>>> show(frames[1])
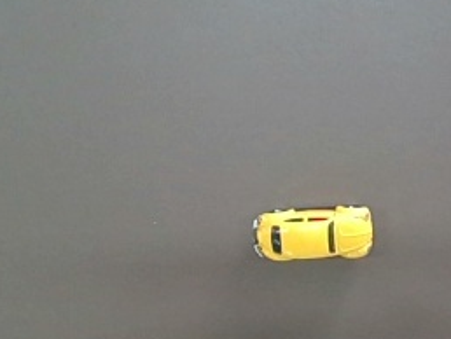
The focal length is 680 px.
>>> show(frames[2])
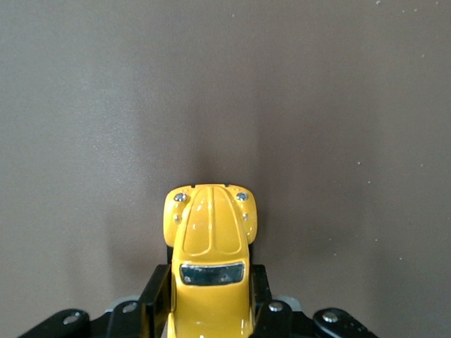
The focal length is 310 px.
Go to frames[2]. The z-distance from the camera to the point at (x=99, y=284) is 17 centimetres.
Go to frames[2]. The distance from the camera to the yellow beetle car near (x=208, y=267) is 14 centimetres.
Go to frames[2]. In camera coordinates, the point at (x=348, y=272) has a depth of 18 centimetres.
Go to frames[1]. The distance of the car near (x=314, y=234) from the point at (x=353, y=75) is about 15 centimetres.
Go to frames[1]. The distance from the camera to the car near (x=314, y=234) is 60 centimetres.
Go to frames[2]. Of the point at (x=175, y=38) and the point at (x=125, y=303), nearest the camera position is the point at (x=125, y=303).
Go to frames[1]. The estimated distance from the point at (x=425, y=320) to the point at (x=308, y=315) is 11 centimetres.
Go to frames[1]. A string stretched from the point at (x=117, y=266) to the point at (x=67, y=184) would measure 9 centimetres.
